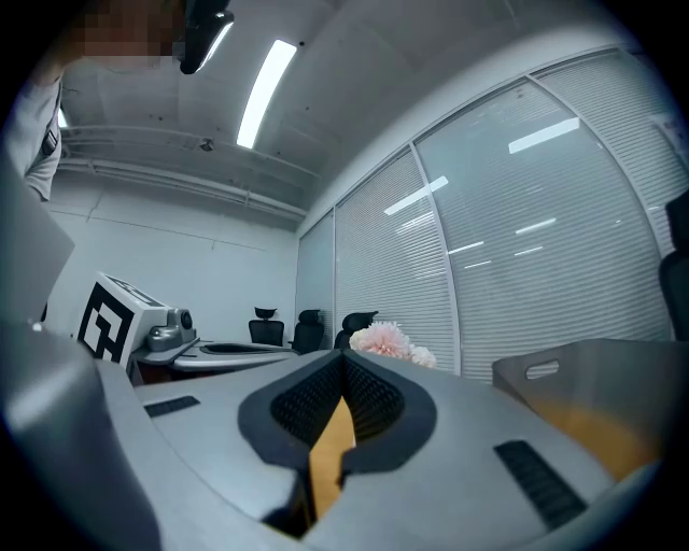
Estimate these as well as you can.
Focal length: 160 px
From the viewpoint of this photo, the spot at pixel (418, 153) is 3.3 ft away.
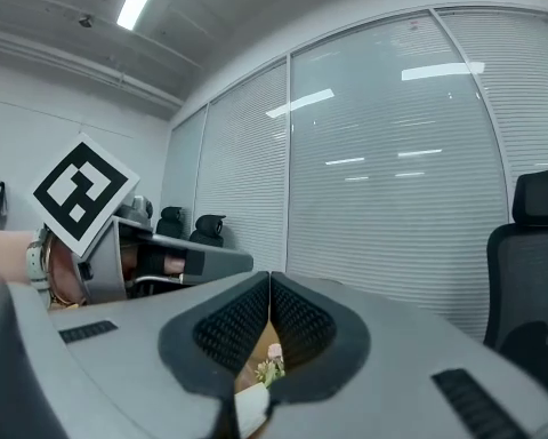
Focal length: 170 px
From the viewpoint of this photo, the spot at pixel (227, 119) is 4.4 ft away.
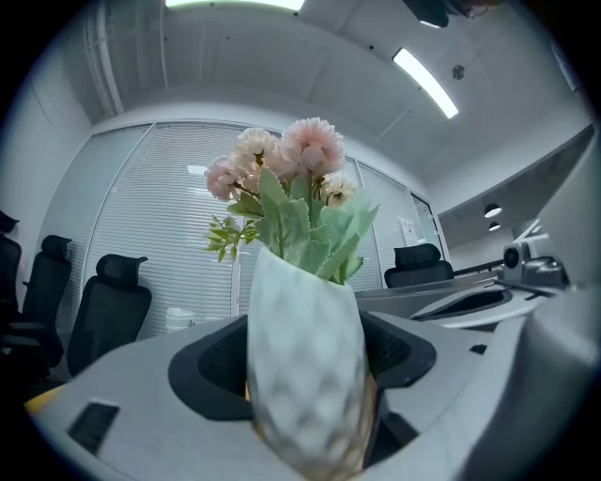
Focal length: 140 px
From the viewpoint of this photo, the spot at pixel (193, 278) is 2.0 ft away.
